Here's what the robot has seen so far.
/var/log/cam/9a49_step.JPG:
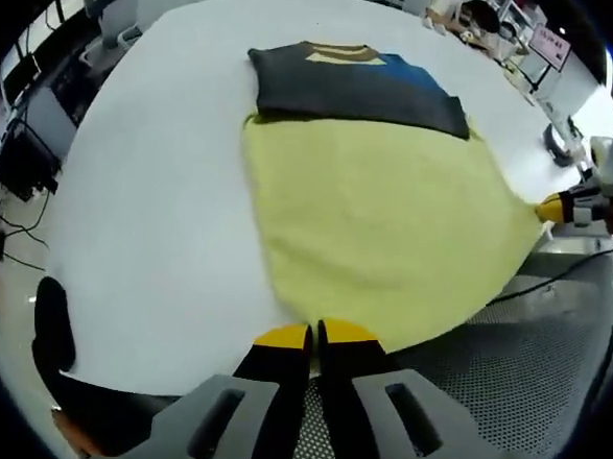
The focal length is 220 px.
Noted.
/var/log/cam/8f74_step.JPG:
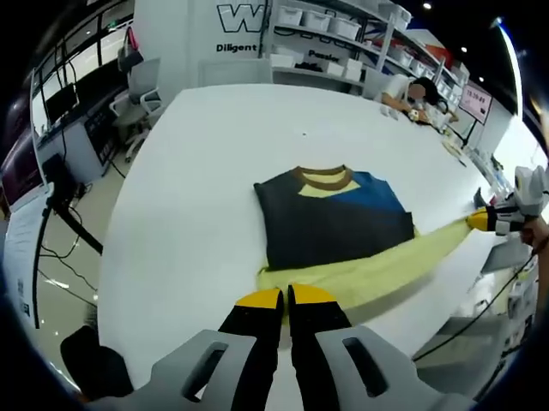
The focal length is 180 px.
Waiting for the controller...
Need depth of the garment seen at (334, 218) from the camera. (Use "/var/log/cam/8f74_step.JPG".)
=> 12.3in
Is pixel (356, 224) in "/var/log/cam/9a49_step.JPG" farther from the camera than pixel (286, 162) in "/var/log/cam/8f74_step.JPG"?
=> no
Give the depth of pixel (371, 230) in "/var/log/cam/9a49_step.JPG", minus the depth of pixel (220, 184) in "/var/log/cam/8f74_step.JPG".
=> -6.3in
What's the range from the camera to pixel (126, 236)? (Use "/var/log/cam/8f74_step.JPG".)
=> 9.3in
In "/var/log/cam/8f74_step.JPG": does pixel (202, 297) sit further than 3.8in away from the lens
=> yes
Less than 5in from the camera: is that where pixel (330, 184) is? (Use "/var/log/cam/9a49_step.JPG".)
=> no
